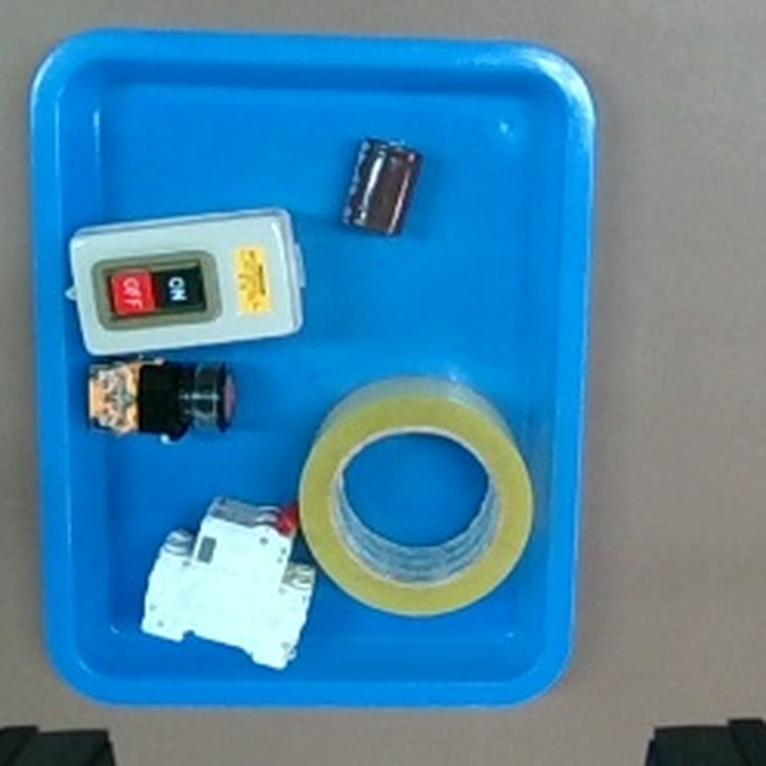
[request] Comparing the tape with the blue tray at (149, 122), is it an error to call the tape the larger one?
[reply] Yes
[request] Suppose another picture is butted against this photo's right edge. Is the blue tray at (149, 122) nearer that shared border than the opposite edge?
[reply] No
